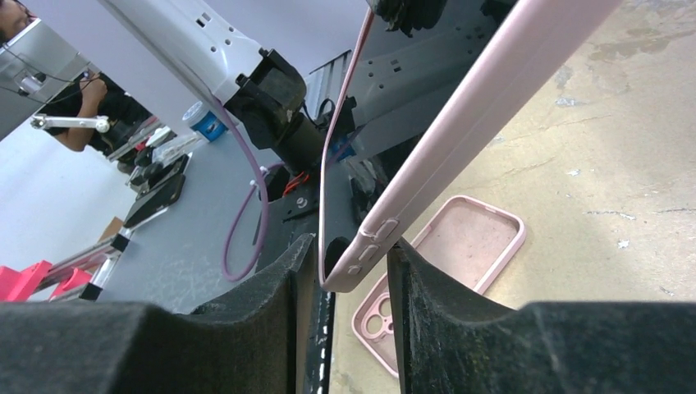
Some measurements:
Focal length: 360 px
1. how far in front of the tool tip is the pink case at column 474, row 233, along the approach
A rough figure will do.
It's 3 inches.
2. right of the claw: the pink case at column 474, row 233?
Yes
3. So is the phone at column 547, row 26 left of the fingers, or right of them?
Right for the phone at column 547, row 26.
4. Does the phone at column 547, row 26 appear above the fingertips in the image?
Yes.
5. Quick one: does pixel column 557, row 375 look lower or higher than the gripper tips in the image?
Pixel column 557, row 375 is lower in the image.
